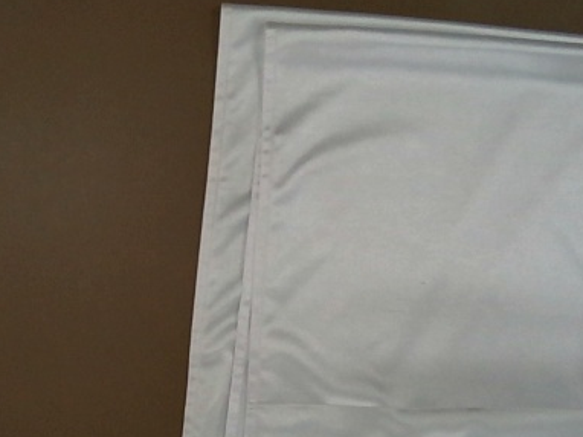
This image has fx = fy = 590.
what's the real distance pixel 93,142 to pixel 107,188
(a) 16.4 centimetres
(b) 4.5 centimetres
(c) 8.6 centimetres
b
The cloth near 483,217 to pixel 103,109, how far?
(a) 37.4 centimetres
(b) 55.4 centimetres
a
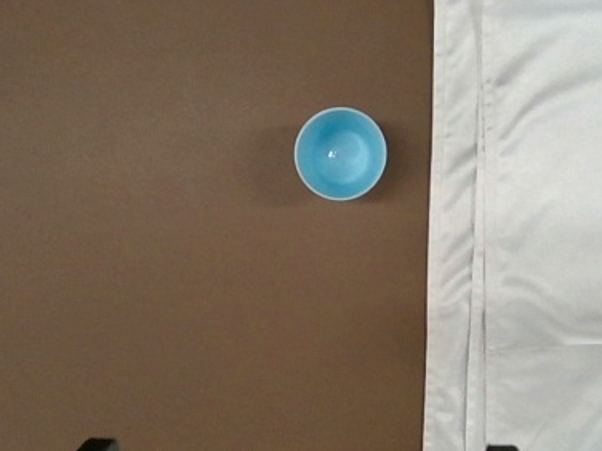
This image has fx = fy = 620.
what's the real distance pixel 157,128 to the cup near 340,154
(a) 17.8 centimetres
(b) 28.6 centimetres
a
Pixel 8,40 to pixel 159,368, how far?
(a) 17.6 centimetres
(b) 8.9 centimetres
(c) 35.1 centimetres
c
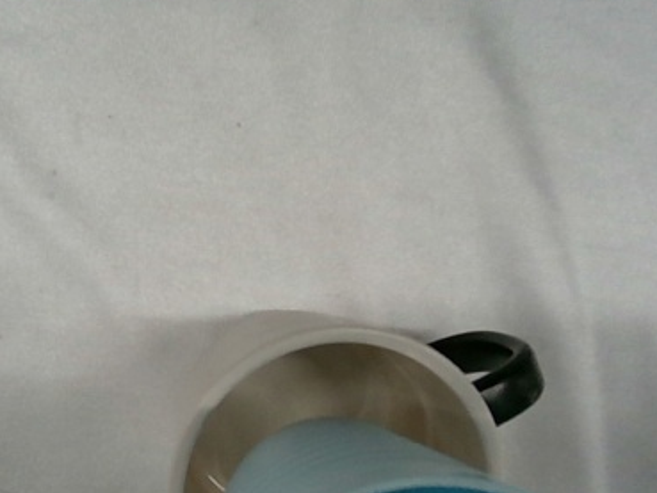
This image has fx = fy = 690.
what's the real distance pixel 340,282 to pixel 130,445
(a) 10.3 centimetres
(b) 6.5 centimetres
a
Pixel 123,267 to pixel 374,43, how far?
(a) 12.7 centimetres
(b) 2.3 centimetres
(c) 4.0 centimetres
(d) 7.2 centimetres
a
